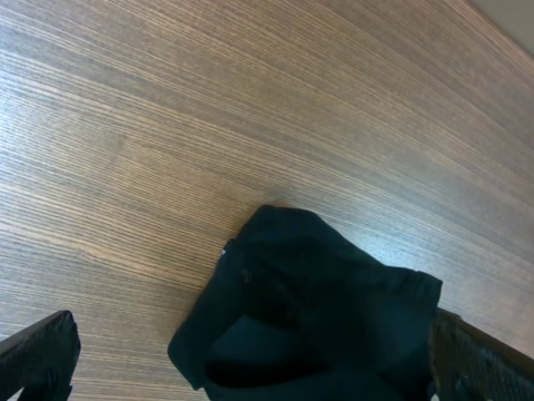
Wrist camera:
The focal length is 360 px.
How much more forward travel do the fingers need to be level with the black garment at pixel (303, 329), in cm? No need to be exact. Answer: 18
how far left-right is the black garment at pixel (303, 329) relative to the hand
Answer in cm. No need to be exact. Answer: right by 4
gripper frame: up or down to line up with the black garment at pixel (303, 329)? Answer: down
